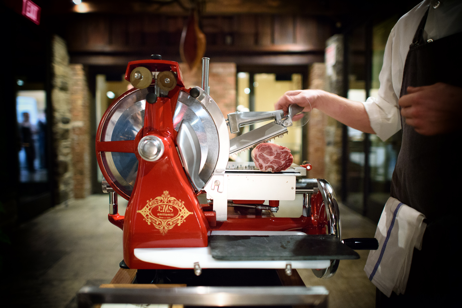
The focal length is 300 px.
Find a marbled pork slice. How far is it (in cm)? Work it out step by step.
Position in the image: (271, 157)
Opposite edges: (250, 154), (293, 160)
Size in pixels = √((293 - 250)² + (160 - 154)²) = 43 px
Actual size ≈ 12.6 cm
Distance from the camera = focal length × actual size / size in pixels = 300 × 12.6 / 43 = 87.9 cm
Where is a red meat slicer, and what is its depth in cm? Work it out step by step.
Position in the image: (196, 162)
Opposite edges: (105, 112), (334, 271)
Size in pixels = √((334 - 105)² + (271 - 112)²) = 279 px
Actual size ≈ 73.5 cm
Distance from the camera = focal length × actual size / size in pixels = 300 × 73.5 / 279 = 79.0 cm
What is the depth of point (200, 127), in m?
0.827
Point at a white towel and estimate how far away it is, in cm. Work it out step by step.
Position in the image: (394, 246)
Opposite edges: (384, 293), (405, 205)
Size in pixels = √((405 - 384)² + (293 - 205)²) = 90 px
Actual size ≈ 23.8 cm
Distance from the camera = focal length × actual size / size in pixels = 300 × 23.8 / 90 = 79.3 cm
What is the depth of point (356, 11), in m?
2.959
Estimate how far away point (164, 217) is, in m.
0.754
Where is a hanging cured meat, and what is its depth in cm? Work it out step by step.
Position in the image: (192, 42)
Opposite edges: (191, 69), (193, 9)
Size in pixels = √((193 - 191)² + (69 - 9)²) = 60 px
Actual size ≈ 56.7 cm
Distance from the camera = focal length × actual size / size in pixels = 300 × 56.7 / 60 = 283.5 cm
